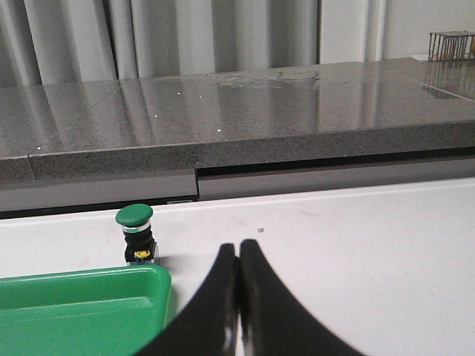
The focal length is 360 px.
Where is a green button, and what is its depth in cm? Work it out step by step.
Pixel: (135, 233)
Opposite edges: (133, 204), (138, 263)
Size in pixels = √((138 - 133)² + (263 - 204)²) = 59 px
Real size ≈ 6.3 cm
Distance = focal length × real size / size in pixels = 360 × 6.3 / 59 = 38.4 cm
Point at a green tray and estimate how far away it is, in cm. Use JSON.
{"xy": [82, 297], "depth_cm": 37.8}
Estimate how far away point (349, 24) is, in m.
1.10
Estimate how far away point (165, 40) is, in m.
1.11
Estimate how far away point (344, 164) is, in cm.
56.7
